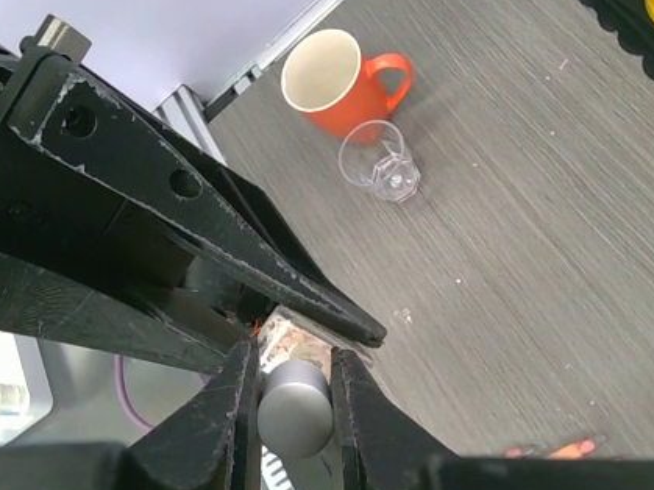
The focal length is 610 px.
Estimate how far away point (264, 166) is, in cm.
69.5
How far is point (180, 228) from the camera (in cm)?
17.2
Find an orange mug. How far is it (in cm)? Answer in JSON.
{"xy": [333, 86], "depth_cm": 58.8}
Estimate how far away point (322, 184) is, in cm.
65.2
